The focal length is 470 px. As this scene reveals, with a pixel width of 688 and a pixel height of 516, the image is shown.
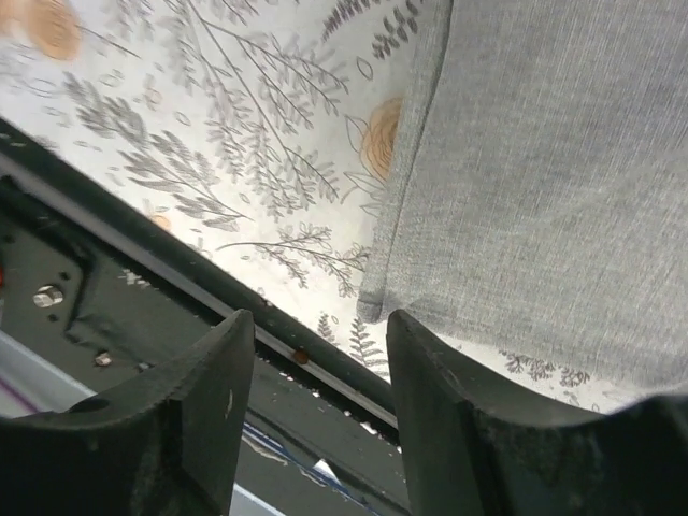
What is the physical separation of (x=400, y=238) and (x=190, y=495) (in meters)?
0.155

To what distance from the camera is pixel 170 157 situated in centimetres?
22.8

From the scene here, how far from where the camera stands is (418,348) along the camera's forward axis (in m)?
0.108

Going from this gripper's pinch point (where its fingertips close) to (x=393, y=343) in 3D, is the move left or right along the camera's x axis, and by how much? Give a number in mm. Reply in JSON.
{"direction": "right", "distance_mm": 23}

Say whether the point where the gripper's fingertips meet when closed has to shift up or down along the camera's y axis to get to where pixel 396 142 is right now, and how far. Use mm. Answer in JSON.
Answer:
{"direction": "up", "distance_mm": 68}

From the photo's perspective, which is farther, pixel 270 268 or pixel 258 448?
pixel 258 448

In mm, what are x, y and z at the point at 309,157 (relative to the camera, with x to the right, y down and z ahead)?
(-16, -46, 213)

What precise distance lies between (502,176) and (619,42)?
0.060 m

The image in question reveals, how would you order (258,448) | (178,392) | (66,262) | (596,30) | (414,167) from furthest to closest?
1. (258,448)
2. (66,262)
3. (414,167)
4. (596,30)
5. (178,392)

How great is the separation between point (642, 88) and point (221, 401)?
0.178 metres

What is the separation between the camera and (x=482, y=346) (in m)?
0.238

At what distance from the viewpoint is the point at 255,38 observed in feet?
0.634

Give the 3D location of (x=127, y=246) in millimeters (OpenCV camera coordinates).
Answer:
(-127, -7, 266)

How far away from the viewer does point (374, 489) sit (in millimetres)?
307

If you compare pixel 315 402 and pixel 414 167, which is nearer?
pixel 414 167

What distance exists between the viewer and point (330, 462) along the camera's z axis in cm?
30.5

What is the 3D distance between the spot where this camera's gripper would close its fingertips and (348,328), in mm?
105

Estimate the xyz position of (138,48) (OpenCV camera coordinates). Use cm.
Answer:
(-9.3, -9.5, 20.6)

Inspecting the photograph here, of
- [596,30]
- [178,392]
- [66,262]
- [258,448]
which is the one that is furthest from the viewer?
[258,448]

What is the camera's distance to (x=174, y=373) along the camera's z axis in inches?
3.57

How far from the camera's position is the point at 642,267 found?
0.664ft

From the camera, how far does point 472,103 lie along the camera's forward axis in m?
0.186

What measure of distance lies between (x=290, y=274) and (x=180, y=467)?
16.9 cm

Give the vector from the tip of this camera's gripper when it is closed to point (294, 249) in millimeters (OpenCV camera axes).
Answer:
(-18, -24, 88)

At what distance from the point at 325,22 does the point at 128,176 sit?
0.129m

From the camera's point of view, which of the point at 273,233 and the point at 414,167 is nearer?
the point at 414,167

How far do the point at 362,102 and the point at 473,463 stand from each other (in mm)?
160
